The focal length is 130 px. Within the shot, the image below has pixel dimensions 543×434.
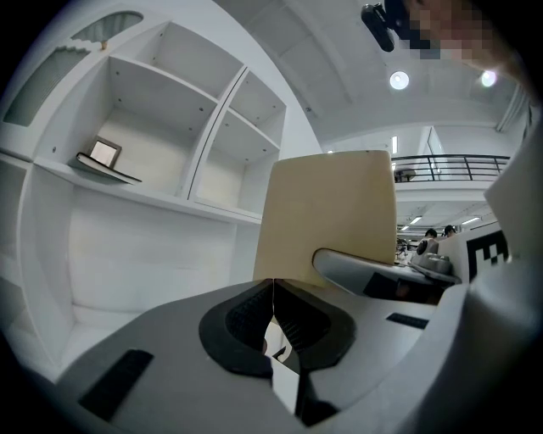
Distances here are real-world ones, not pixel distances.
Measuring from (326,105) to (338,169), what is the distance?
519.3 centimetres

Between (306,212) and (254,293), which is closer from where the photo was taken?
(254,293)

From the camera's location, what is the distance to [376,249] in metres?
0.096

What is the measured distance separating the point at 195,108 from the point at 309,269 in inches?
20.85

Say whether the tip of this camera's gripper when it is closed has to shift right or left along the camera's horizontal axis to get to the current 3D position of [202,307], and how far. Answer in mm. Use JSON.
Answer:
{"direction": "left", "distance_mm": 48}

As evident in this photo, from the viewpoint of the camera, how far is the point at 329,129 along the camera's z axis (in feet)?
12.175

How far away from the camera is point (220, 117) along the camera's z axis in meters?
0.306

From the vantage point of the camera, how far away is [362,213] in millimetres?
110

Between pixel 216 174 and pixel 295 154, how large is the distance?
30.21 inches

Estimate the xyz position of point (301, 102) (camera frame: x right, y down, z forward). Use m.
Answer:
(0.984, -3.777, 3.345)

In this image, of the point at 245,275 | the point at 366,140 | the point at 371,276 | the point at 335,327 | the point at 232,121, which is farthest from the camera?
the point at 366,140

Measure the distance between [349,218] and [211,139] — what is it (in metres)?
0.365

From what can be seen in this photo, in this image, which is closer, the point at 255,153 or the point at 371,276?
the point at 371,276

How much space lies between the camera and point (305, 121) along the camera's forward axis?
1238mm

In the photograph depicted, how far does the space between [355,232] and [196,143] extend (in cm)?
44.0

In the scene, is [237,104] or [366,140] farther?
[366,140]

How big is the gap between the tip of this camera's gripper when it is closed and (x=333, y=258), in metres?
0.050

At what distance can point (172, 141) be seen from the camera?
403mm

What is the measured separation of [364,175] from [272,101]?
2.254ft

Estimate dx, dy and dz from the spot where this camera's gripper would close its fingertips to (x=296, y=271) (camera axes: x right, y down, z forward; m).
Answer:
(0.020, 0.009, 0.026)

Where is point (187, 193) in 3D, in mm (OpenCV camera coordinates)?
(-196, -53, 266)

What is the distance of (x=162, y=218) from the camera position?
1.285 ft

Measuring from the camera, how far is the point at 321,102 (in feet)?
10.792

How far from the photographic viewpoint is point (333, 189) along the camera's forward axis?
13.0cm

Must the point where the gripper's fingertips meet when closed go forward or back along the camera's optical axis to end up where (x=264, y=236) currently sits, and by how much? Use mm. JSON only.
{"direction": "forward", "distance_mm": 58}

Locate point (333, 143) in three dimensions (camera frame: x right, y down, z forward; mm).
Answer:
(2163, -2573, 3929)

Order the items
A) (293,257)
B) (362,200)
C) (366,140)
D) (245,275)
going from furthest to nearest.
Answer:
(366,140) > (245,275) > (293,257) > (362,200)
